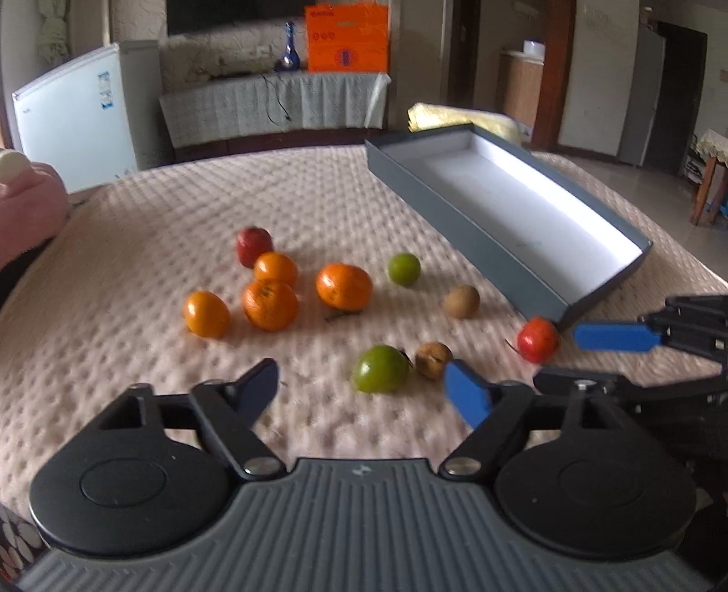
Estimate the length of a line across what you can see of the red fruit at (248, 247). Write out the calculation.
Actual size ≈ 3.3 cm
Edges: (238, 257), (267, 231)
Size in the image = √((267 − 238)² + (257 − 231)²) = 39 px
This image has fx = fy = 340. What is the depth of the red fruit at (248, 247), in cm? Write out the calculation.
Depth = focal length × actual size / size in the image = 340 × 3.3 / 39 = 28.8 cm
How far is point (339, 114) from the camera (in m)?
1.624
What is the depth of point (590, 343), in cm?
17.3
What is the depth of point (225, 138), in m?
1.617
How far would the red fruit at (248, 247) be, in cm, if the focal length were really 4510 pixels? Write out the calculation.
Depth = focal length × actual size / size in the image = 4510 × 3.3 / 39 = 381.6 cm
